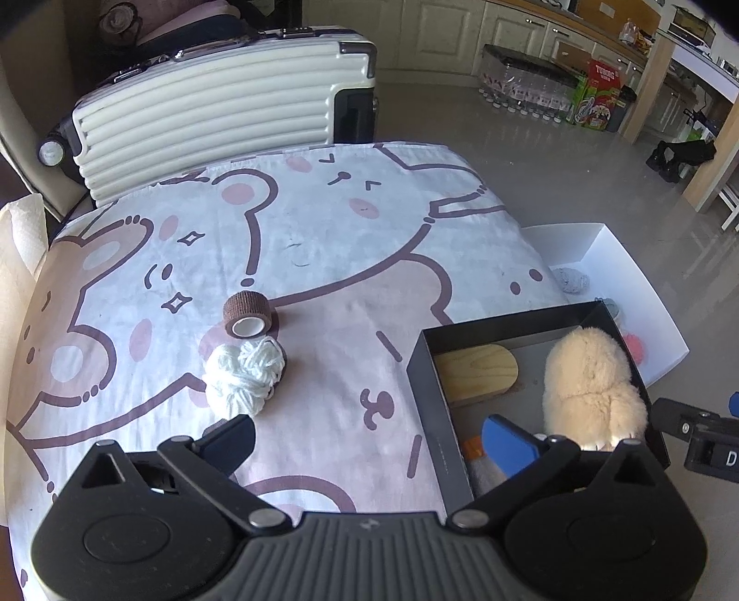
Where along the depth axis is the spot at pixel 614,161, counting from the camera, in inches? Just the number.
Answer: 40.4
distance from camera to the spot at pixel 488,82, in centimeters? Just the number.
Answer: 106.5
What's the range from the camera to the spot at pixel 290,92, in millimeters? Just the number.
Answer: 394
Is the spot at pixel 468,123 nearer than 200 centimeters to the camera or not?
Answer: yes
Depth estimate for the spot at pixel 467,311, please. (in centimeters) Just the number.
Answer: 34.7
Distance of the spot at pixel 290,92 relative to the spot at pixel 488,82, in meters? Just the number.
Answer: 1.138
